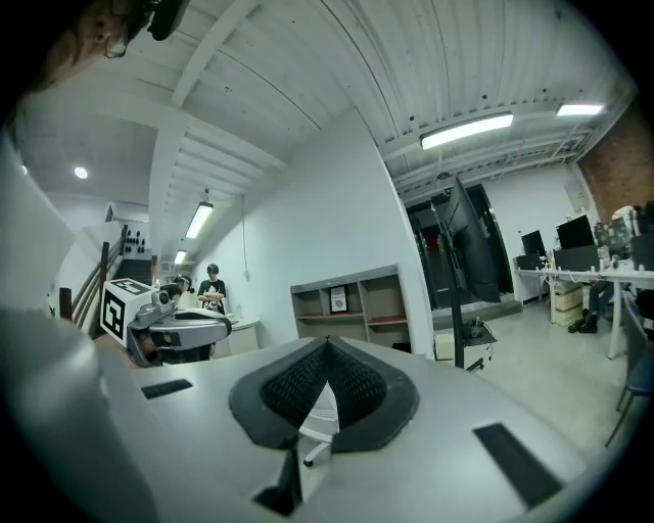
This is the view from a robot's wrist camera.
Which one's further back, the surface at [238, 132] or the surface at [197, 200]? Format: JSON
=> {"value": "surface at [197, 200]"}
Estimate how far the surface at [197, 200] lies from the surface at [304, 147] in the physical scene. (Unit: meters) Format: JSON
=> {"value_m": 1.88}
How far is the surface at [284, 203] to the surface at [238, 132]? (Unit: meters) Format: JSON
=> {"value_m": 0.88}
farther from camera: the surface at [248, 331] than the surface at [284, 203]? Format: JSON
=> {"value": false}
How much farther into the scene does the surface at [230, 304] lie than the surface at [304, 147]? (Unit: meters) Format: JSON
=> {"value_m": 0.77}
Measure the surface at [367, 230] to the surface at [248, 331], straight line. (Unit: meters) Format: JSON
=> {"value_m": 1.45}
